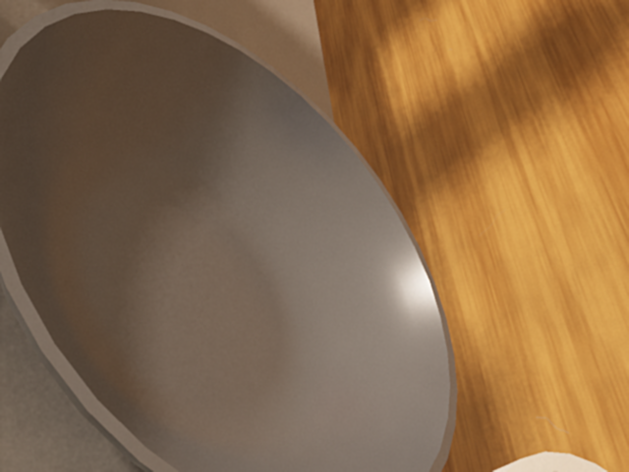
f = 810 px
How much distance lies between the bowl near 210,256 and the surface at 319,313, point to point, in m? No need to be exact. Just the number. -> 0.04
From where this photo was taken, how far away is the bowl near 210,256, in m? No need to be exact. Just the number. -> 0.22
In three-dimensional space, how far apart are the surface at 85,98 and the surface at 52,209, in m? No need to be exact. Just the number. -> 0.03
